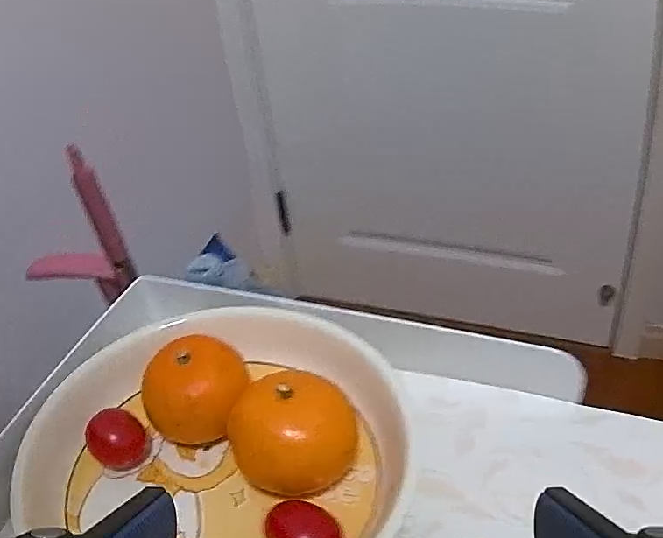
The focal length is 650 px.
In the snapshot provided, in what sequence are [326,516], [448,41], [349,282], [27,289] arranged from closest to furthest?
[326,516]
[27,289]
[448,41]
[349,282]

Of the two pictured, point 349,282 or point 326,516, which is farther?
point 349,282

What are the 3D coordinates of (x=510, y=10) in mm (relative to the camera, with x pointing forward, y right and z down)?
(1035, 300, -451)

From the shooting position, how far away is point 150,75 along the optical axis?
1083mm

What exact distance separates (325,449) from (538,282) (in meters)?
1.153

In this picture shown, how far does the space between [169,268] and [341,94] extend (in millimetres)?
473

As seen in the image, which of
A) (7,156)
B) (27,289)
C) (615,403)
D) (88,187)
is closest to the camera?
(88,187)

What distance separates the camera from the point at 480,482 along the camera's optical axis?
30.1 cm

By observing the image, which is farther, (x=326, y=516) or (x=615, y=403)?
(x=615, y=403)

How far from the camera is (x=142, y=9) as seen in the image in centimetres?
103.1

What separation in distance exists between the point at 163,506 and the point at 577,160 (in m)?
1.164

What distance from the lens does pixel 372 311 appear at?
1.579 metres

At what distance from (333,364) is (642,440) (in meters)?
0.171

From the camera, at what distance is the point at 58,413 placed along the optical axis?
32.7 centimetres

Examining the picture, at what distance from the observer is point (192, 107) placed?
1217mm

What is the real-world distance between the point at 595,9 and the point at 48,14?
0.854 meters

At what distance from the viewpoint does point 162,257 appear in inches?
47.47

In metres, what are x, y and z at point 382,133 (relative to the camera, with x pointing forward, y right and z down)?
(1.280, 0.099, -0.271)

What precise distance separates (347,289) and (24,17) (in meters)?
0.987

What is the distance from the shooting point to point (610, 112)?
1.063 metres

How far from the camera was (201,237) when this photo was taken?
1320 millimetres

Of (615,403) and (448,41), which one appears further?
(615,403)

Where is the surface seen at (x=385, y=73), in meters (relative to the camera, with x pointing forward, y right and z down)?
(1.200, 0.100, -0.372)
